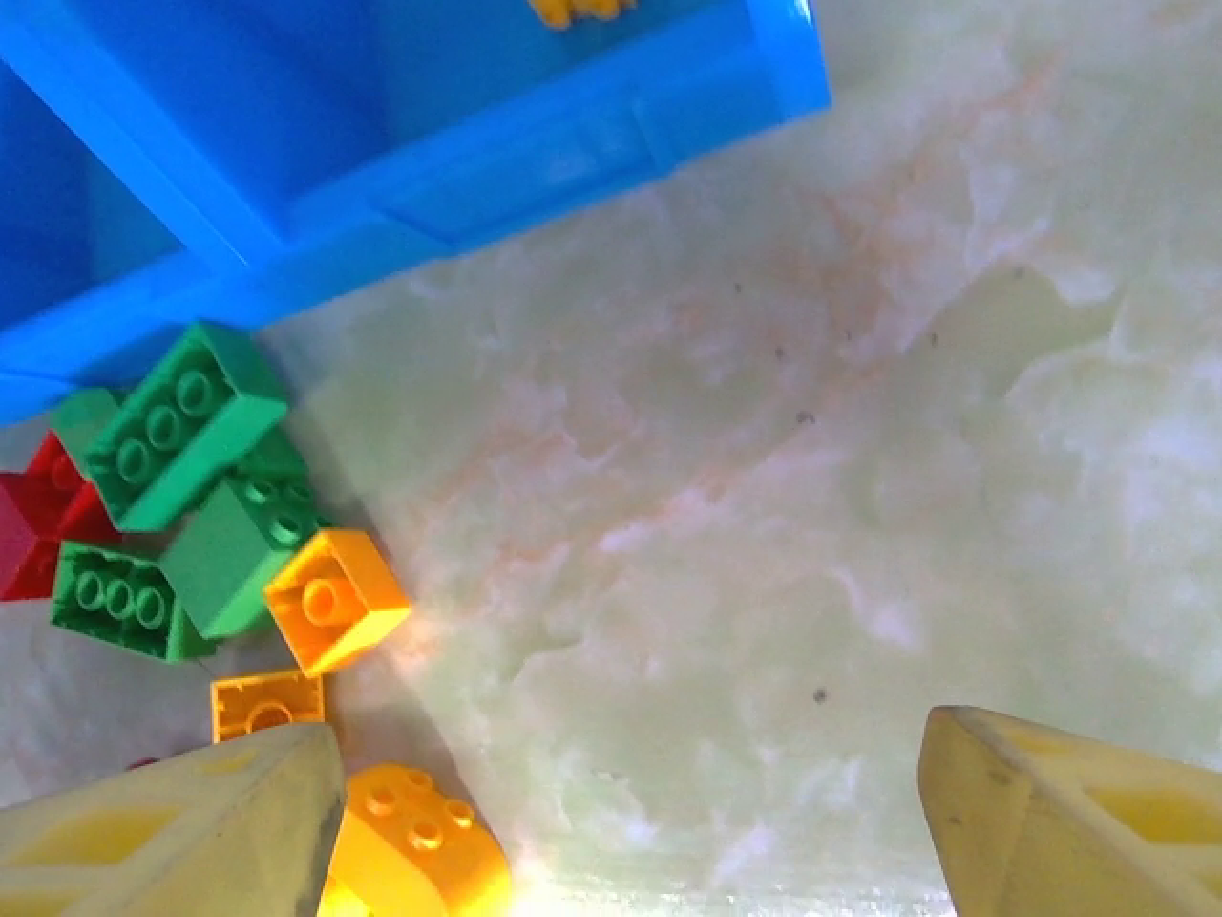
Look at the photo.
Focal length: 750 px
If the orange brick at pixel (337, 600) is your reference, is the blue tray at pixel (222, 161) up or down in this image? Up.
Would you say the orange brick at pixel (337, 600) is narrower than 8.2 cm? Answer yes or no. Yes.
